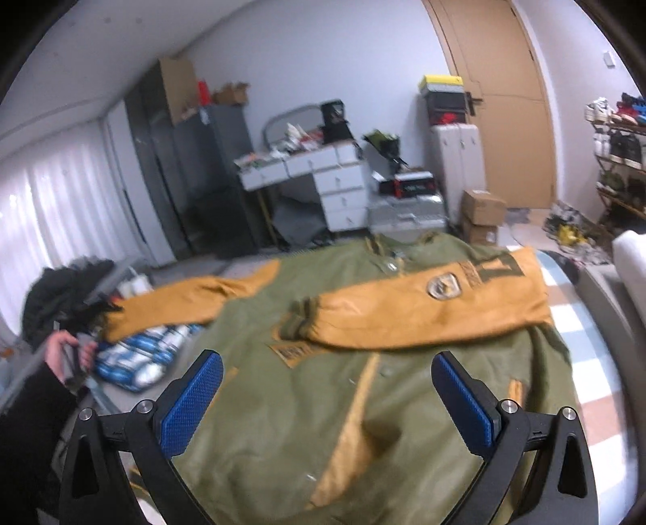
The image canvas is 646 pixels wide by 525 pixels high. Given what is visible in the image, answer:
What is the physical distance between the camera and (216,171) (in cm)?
178.3

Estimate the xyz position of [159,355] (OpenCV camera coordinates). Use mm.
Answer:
(-269, 124, 320)

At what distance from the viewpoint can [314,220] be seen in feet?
6.178

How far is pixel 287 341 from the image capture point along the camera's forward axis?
1.190 feet

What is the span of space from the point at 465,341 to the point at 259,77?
97.15 inches

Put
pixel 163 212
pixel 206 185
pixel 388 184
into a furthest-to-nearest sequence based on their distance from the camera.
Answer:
1. pixel 163 212
2. pixel 206 185
3. pixel 388 184

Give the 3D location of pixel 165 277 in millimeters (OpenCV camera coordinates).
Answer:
(-1781, -12, 2338)

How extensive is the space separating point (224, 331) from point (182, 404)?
0.339 metres

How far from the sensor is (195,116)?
1.530 metres

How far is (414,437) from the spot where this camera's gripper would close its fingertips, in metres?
0.145

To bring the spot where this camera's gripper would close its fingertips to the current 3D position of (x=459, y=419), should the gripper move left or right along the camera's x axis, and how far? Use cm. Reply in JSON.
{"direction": "right", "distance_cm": 4.8}

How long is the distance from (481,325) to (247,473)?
1.008ft

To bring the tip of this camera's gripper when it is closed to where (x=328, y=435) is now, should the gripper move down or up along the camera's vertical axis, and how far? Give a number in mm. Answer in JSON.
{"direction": "down", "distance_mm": 120}

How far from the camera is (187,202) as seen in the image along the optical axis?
213.5 centimetres

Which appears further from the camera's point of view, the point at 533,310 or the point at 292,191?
the point at 292,191

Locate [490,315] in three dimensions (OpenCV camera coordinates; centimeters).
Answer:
(20.8, 4.8, 26.9)

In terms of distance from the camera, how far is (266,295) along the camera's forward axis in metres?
0.473

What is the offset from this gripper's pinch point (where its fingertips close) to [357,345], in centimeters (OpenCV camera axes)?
(3.7, 5.1, 18.7)

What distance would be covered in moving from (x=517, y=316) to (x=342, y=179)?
1505mm

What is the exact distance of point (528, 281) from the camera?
28.9 cm

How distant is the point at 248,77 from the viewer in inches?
65.62

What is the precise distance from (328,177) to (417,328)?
1487mm

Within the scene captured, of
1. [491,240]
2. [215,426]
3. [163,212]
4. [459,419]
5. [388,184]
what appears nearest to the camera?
[459,419]

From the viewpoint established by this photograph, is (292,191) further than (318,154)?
Yes

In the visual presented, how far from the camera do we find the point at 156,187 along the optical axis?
215.8 centimetres

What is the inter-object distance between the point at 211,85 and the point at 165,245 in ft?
6.293
